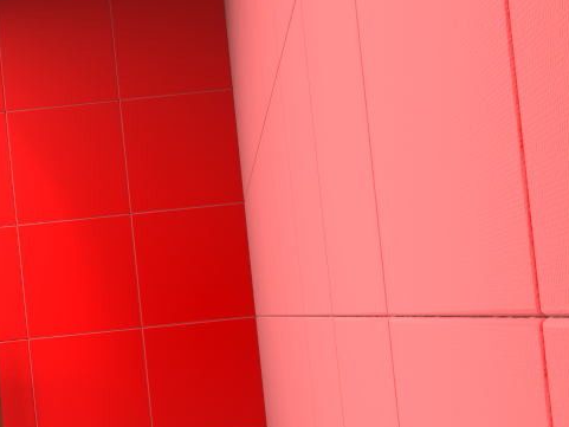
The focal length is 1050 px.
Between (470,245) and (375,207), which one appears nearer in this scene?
(470,245)

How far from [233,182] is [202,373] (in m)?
0.84

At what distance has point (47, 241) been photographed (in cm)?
452

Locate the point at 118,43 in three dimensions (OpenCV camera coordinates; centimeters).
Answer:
(-73, -74, 462)

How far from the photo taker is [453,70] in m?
0.72

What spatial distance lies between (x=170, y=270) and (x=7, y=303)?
727 millimetres

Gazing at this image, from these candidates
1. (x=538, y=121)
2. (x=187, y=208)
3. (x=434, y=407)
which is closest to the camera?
(x=538, y=121)

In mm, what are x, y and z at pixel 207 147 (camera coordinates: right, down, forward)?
(-337, -287, 4604)

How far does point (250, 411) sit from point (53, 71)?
171cm

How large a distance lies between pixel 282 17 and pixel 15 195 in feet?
9.35

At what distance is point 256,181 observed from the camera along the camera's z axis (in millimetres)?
3423

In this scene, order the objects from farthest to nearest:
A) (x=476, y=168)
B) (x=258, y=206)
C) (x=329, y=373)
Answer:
(x=258, y=206)
(x=329, y=373)
(x=476, y=168)

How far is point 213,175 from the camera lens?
15.1ft

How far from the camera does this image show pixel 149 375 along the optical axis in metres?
4.49

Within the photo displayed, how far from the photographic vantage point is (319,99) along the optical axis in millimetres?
1482

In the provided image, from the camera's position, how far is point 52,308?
4491mm

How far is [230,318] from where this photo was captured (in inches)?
179

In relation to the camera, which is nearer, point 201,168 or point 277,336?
point 277,336

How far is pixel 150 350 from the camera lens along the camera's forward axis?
4.50 metres

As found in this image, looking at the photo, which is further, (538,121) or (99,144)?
(99,144)

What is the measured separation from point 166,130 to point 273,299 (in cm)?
172

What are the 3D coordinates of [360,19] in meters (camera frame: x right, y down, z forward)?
(0.07, -0.19, 1.08)

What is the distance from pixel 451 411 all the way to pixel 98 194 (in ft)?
12.7
